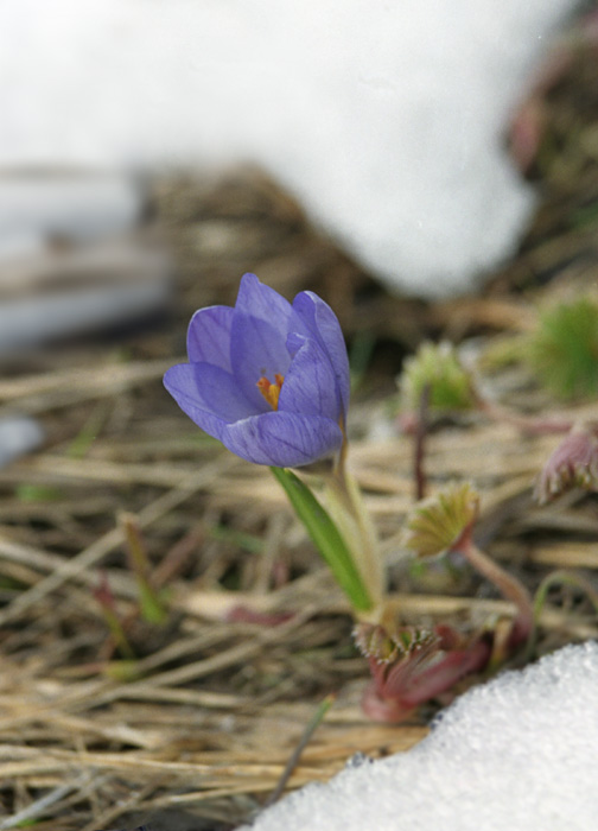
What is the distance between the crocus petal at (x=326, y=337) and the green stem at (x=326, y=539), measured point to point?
approx. 3.8 cm
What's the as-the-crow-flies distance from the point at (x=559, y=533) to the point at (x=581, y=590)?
approx. 2.1 cm
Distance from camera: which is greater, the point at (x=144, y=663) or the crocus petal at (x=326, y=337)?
the point at (x=144, y=663)
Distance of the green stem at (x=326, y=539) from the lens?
approx. 22.6 cm
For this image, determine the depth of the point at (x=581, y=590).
approx. 25.1 cm
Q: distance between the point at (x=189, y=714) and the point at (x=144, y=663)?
approx. 2.0 cm
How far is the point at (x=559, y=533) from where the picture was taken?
approx. 27.0 cm
